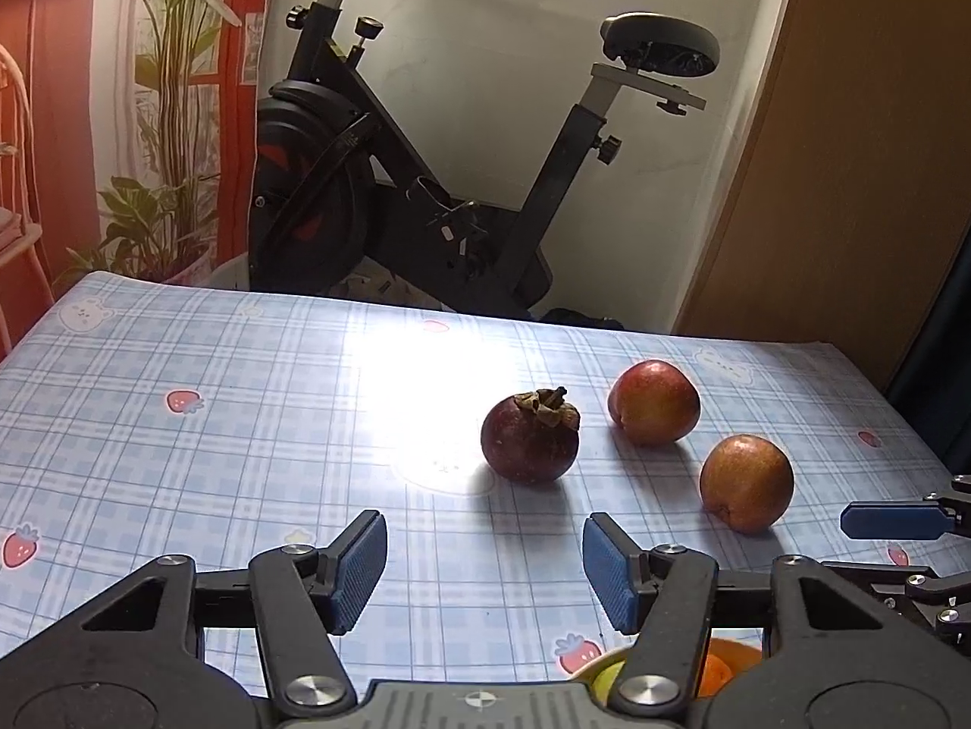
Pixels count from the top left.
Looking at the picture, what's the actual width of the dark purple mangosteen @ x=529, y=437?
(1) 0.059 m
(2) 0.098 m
1
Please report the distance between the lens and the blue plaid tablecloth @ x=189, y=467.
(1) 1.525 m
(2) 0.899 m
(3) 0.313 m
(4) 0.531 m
3
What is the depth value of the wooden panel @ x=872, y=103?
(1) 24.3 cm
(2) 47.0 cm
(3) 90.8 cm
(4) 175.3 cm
2
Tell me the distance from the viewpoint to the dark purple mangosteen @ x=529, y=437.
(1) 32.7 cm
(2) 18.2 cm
1
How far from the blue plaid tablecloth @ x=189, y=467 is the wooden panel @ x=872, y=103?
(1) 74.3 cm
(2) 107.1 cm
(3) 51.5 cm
1
